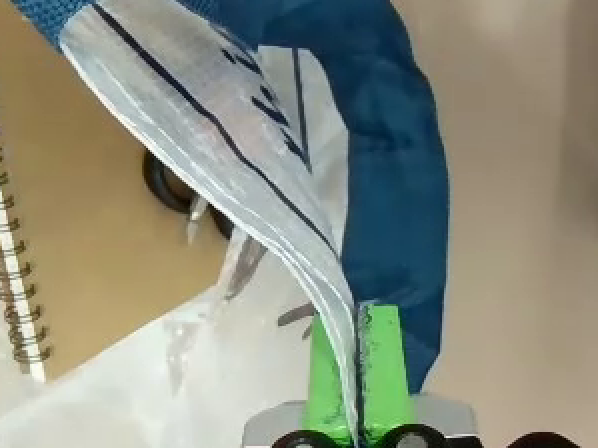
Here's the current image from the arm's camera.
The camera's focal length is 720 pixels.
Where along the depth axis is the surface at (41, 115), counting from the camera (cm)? 25.9 cm
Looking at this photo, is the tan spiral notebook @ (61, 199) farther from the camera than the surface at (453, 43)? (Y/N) N
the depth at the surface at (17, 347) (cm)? 27.3 cm
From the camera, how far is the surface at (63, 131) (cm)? 26.9 cm
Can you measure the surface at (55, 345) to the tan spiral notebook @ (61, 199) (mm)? 60 mm
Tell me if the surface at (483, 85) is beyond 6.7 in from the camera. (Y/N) Y
